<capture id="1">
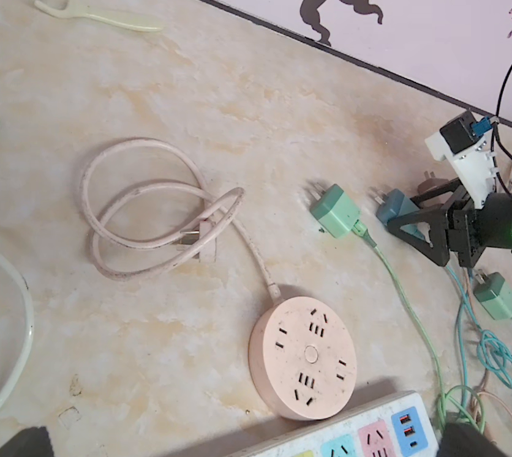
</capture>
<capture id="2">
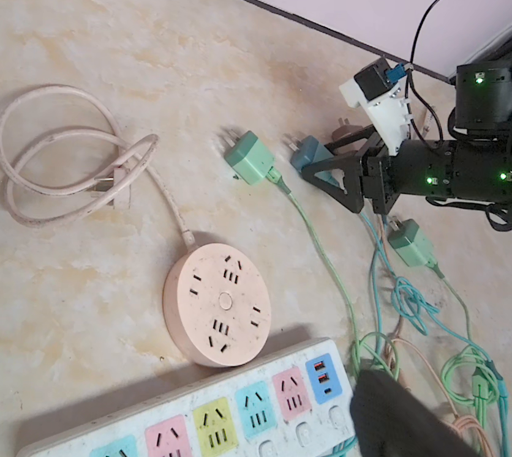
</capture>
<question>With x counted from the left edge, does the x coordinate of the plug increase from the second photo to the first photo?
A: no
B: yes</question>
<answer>B</answer>
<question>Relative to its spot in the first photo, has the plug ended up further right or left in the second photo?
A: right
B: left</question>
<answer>B</answer>
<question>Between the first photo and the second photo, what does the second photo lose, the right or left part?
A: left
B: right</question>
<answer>A</answer>
